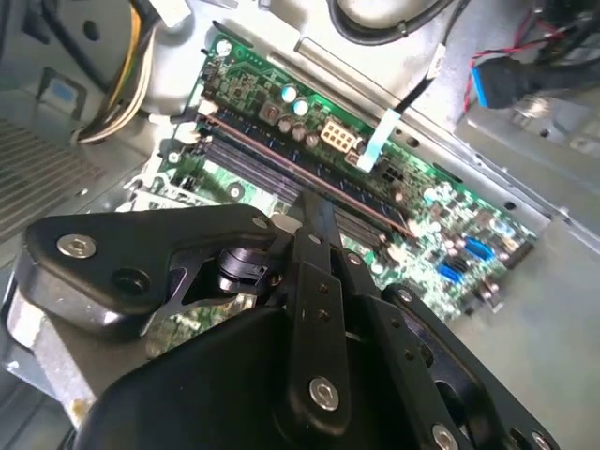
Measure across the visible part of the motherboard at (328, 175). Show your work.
Actual size ≈ 23.6 cm
Opposite edges: (197, 122), (525, 255)
Apparent size = √((525 − 197)² + (255 − 122)²) = 354 px
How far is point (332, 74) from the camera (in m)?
0.220
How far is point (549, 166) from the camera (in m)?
0.146
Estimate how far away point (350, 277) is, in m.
0.112
